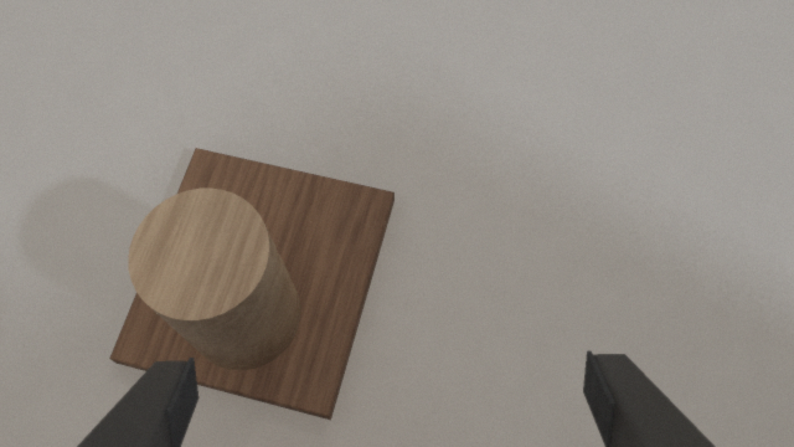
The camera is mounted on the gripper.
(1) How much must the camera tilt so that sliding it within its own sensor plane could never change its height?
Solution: 23 degrees
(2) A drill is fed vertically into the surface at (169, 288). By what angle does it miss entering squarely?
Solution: 0 degrees
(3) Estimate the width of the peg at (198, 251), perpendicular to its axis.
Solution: 1.7 in
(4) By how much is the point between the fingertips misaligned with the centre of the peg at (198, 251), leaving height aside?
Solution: 3.1 in
